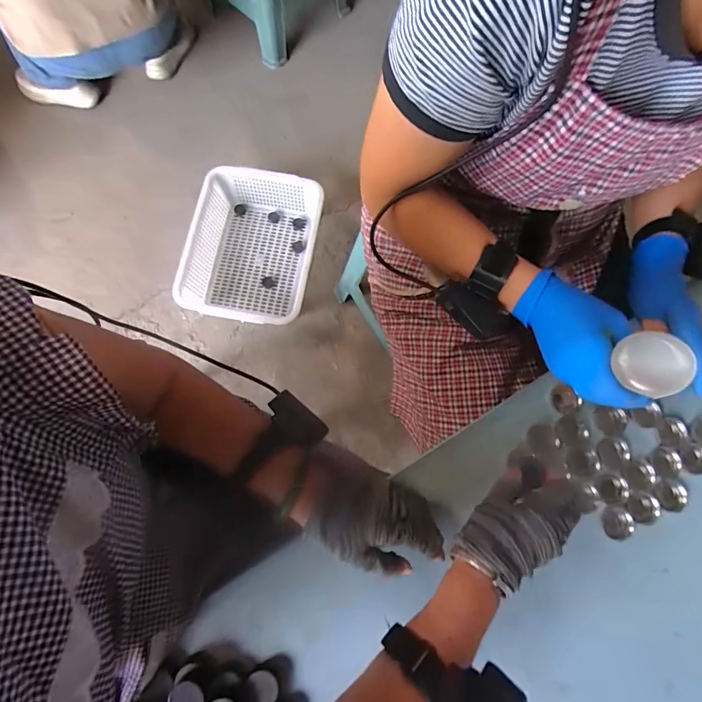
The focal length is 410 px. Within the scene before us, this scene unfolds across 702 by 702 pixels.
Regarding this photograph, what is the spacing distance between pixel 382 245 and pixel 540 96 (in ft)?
0.971

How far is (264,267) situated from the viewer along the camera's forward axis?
120.7 centimetres

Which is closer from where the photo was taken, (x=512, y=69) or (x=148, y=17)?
(x=512, y=69)

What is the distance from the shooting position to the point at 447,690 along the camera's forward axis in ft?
0.957

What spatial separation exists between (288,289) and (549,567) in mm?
942

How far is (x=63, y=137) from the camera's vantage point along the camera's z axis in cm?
144.0

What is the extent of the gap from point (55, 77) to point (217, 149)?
19.68 inches

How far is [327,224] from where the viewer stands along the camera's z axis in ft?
4.180

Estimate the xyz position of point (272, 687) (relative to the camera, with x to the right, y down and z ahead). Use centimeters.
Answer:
(-7.6, 32.4, 39.2)

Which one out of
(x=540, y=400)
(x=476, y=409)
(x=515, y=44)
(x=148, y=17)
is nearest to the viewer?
(x=515, y=44)

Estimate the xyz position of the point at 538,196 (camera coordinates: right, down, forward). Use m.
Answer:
(0.195, -0.161, 0.424)

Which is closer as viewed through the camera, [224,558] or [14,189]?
[224,558]

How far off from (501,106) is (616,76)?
8.5 cm

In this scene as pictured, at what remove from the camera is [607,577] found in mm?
469

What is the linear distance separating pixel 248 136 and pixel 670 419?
1.543 meters

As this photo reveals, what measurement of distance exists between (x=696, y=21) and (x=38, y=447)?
521mm

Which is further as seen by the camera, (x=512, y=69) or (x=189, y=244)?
(x=189, y=244)

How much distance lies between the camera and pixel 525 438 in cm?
46.4

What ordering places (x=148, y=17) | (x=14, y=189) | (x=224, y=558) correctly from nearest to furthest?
(x=224, y=558) < (x=148, y=17) < (x=14, y=189)

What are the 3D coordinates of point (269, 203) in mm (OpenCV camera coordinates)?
(-243, -443, 1222)

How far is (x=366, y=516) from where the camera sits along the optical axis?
387mm

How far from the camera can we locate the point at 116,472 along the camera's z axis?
0.294 metres

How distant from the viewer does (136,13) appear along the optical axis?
1055 mm
